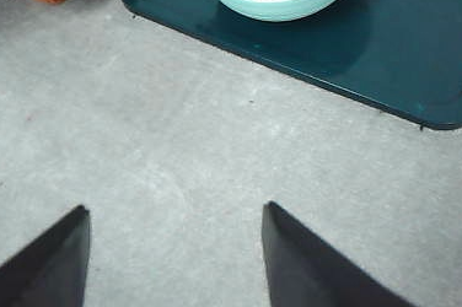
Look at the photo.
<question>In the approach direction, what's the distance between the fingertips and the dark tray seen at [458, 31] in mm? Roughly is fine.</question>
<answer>237</answer>
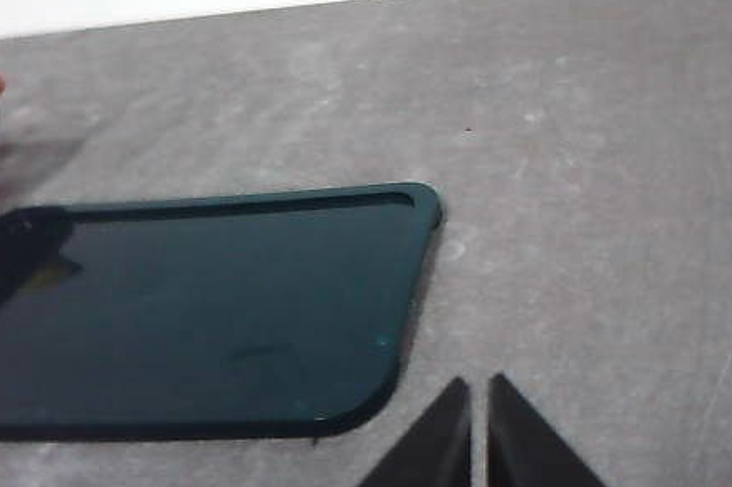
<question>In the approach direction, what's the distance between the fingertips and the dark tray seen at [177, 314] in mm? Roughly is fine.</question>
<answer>203</answer>
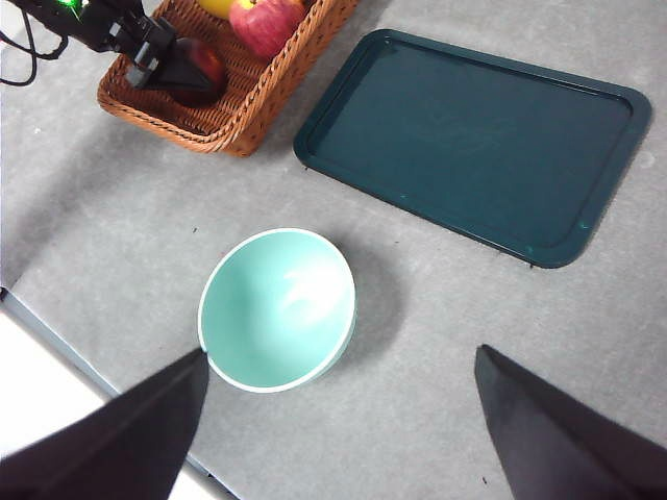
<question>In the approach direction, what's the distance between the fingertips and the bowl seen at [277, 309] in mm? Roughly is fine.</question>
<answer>242</answer>
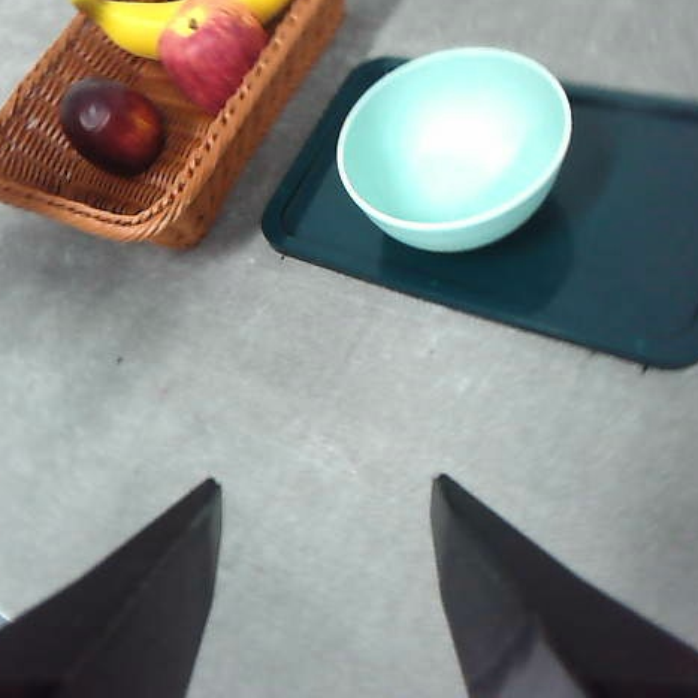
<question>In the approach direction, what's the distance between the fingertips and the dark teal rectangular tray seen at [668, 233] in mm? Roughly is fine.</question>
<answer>243</answer>
